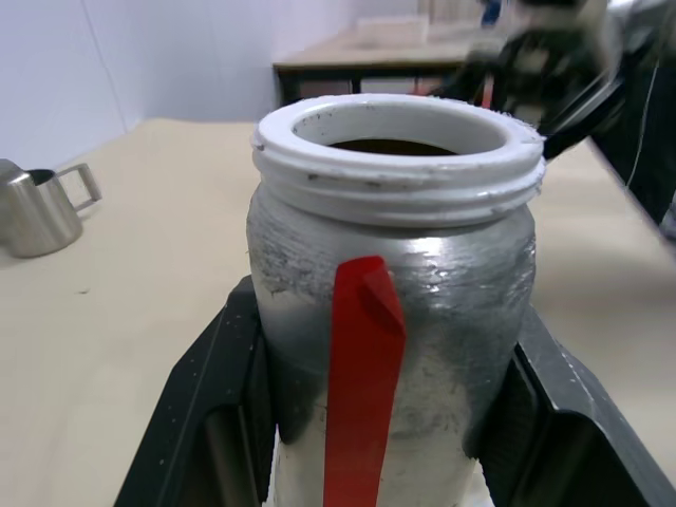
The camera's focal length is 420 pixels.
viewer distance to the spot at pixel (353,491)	6.8 cm.
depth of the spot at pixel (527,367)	6.2 cm.
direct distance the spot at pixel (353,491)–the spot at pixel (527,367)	3.5 cm.
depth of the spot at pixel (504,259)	5.7 cm.
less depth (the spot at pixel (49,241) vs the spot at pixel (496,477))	The spot at pixel (496,477).
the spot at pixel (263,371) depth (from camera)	6.7 cm.
